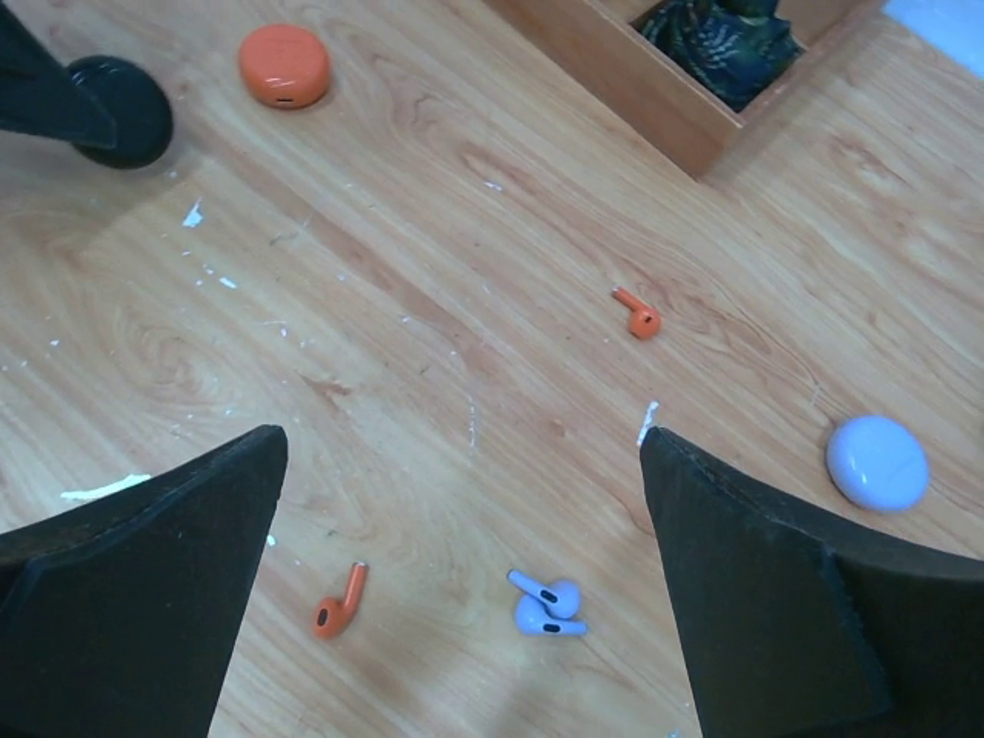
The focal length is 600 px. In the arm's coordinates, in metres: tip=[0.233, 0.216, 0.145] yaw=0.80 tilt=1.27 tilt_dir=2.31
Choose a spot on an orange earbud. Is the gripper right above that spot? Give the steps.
Orange earbud: pixel (332, 615)
Where the gripper would land: (421, 521)
Offset right in the image ≈ -0.035 m
Offset up in the image ≈ -0.039 m
Image right, in the arm's axes = (cos(yaw), sin(yaw)) = (cos(0.80), sin(0.80)) = (0.697, 0.717)
Image up, in the arm's axes = (-sin(yaw), cos(yaw)) = (-0.717, 0.697)
Move = offset right * image right + offset up * image up = -0.035 * (0.697, 0.717) + (-0.039) * (-0.717, 0.697) = (0.004, -0.052) m
New position = tip + move = (0.233, 0.216) + (0.004, -0.052) = (0.237, 0.164) m
Length of the move = sqrt(0.004^2 + (-0.052)^2) = 0.052 m
Lined up (within 0.02 m)? 0.052 >= 0.02, so no
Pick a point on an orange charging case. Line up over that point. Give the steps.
Orange charging case: pixel (285, 62)
Where the gripper would land: (421, 521)
Offset right in the image ≈ -0.086 m
Offset up in the image ≈ 0.236 m
Image right, in the arm's axes = (cos(yaw), sin(yaw)) = (cos(0.80), sin(0.80)) = (0.697, 0.717)
Image up, in the arm's axes = (-sin(yaw), cos(yaw)) = (-0.717, 0.697)
Move = offset right * image right + offset up * image up = -0.086 * (0.697, 0.717) + 0.236 * (-0.717, 0.697) = (-0.229, 0.103) m
New position = tip + move = (0.233, 0.216) + (-0.229, 0.103) = (0.004, 0.319) m
Length of the move = sqrt((-0.229)^2 + 0.103^2) = 0.251 m
Lined up to begin with (within 0.02 m)? 0.251 >= 0.02, so no
